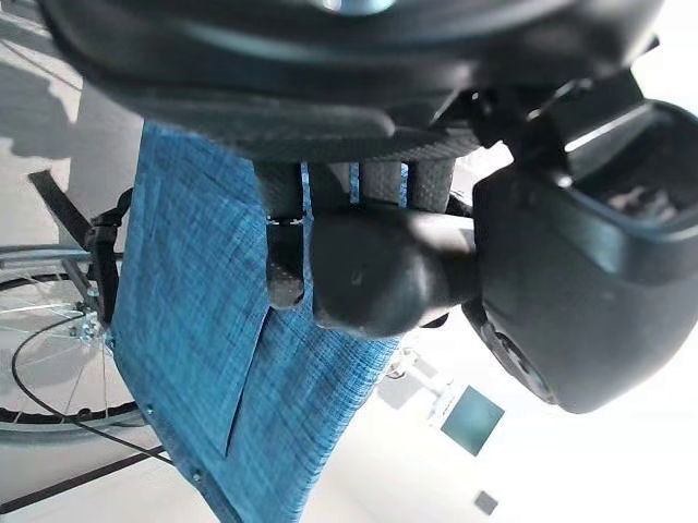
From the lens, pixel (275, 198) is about 11.9 centimeters away.
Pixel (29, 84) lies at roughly 54.2 centimeters from the camera.
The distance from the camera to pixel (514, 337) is 7.8 centimeters.
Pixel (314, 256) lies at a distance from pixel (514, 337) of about 6.5 centimeters.
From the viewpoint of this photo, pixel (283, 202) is 12.1 centimeters away.
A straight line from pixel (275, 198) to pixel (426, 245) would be 6.2 centimeters long.
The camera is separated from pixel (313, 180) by 10.8 centimeters.
